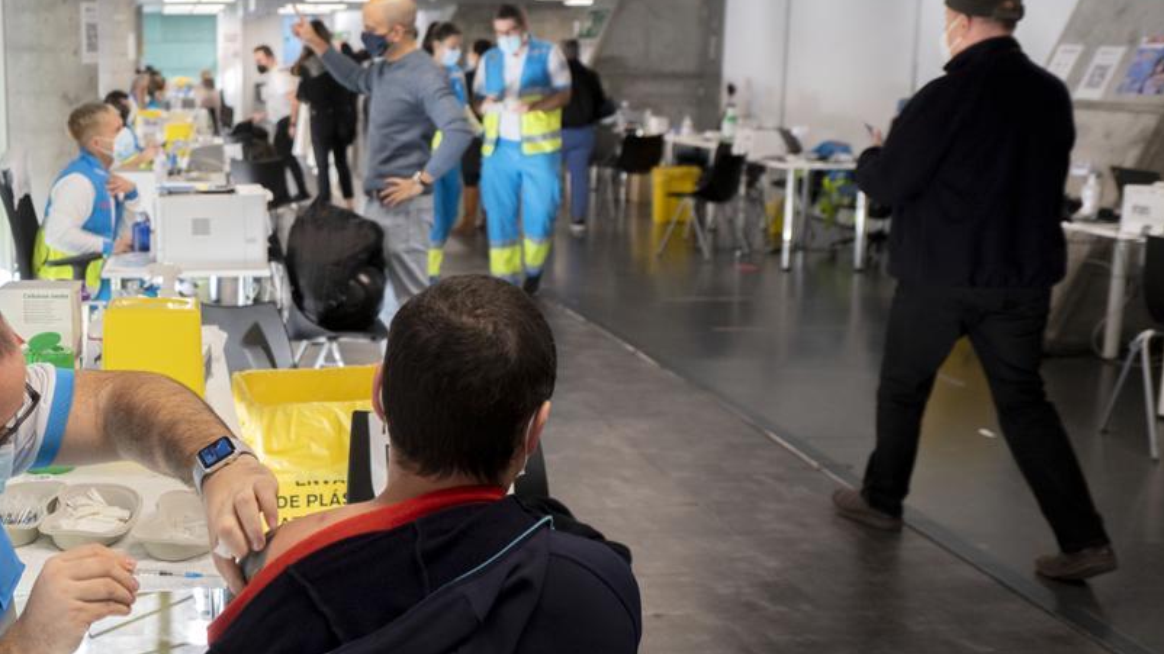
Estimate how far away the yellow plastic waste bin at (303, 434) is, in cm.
263.5
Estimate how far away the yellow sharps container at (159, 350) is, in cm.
292.6
